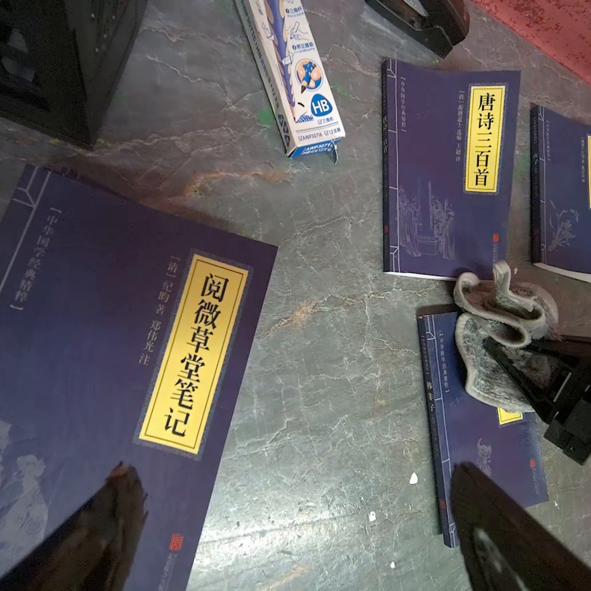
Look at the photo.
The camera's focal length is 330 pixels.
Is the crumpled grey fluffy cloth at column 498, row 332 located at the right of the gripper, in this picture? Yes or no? Yes
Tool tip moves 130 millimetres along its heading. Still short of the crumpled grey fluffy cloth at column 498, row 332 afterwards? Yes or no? Yes
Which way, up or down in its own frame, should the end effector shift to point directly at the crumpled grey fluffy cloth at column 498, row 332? Down
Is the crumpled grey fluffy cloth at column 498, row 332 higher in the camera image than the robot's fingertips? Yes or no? Yes
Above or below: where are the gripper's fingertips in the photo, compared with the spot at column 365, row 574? Above
